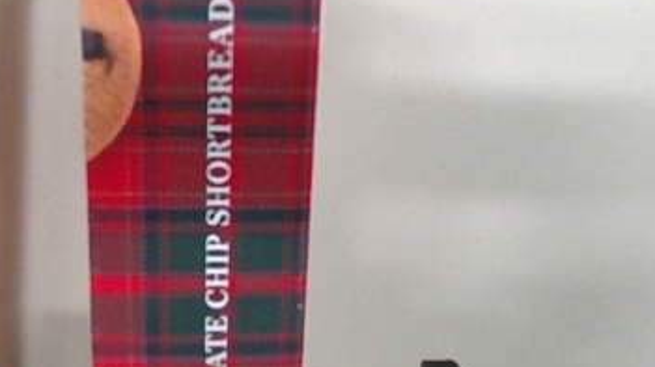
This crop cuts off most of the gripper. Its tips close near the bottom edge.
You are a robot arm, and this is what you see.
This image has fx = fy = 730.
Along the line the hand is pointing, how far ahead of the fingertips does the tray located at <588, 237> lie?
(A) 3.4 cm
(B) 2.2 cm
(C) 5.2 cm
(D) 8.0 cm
C
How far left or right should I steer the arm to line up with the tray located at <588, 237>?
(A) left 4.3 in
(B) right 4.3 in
B
